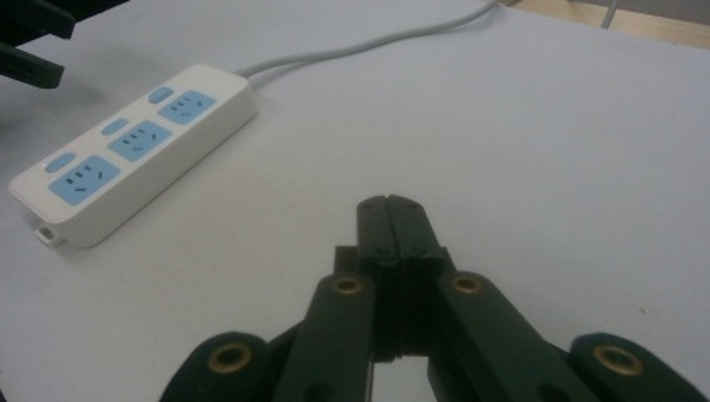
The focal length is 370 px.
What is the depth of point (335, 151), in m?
0.271
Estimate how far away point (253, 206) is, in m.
0.244
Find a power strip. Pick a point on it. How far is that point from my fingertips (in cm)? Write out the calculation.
Where the fingertips would meet: pixel (383, 222), depth ~ 11.2 cm
Power strip: pixel (97, 180), depth ~ 22.9 cm
Ahead = object depth - fingertip depth = 22.9 - 11.2 = 11.7 cm
Right of the fingertips ~ -17.2 cm
Down from the fingertips ~ -2.0 cm
Distance = sqrt(ahead**2 + right**2 + down**2) = sqrt(11.7**2 + (-17.2)**2 + (-2.0)**2) = 20.9 cm
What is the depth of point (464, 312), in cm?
6.4
